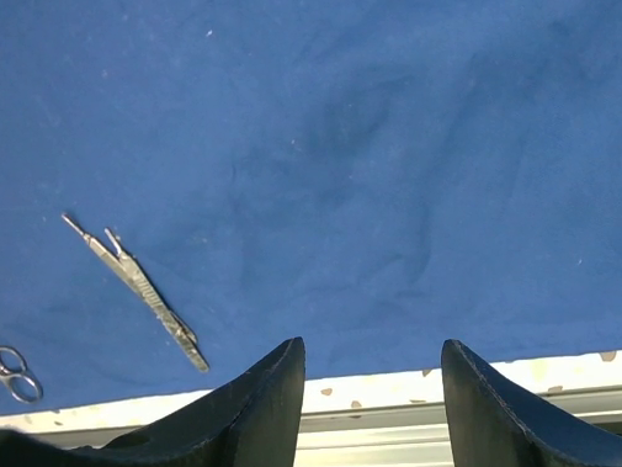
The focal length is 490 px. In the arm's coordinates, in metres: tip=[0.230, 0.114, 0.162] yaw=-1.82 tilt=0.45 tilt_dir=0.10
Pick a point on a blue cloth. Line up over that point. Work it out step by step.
Blue cloth: pixel (373, 174)
Where the gripper would land: (416, 213)
Offset right in the picture ~ -0.024 m
Offset up in the picture ~ 0.023 m
Picture right, in the arm's axes = (cos(yaw), sin(yaw)) = (cos(-1.82), sin(-1.82)) = (-0.247, -0.969)
Picture up, in the arm's axes = (-sin(yaw), cos(yaw)) = (0.969, -0.247)
Move = offset right * picture right + offset up * picture up = -0.024 * (-0.247, -0.969) + 0.023 * (0.969, -0.247) = (0.028, 0.018) m
New position = tip + move = (0.230, 0.114) + (0.028, 0.018) = (0.258, 0.132) m
Length of the move = sqrt(0.028**2 + 0.018**2) = 0.033 m
Lined up before the move (within 0.02 m)? 0.033 >= 0.02, so no
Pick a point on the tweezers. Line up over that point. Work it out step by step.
Tweezers: pixel (118, 261)
Where the gripper would land: (416, 213)
Offset right in the picture ~ -0.198 m
Offset up in the picture ~ -0.040 m
Picture right, in the arm's axes = (cos(yaw), sin(yaw)) = (cos(-1.82), sin(-1.82)) = (-0.247, -0.969)
Picture up, in the arm's axes = (-sin(yaw), cos(yaw)) = (0.969, -0.247)
Move = offset right * picture right + offset up * picture up = -0.198 * (-0.247, -0.969) + (-0.040) * (0.969, -0.247) = (0.010, 0.202) m
New position = tip + move = (0.230, 0.114) + (0.010, 0.202) = (0.240, 0.316) m
Length of the move = sqrt(0.010**2 + 0.202**2) = 0.202 m
Lined up before the move (within 0.02 m)? 0.202 >= 0.02, so no
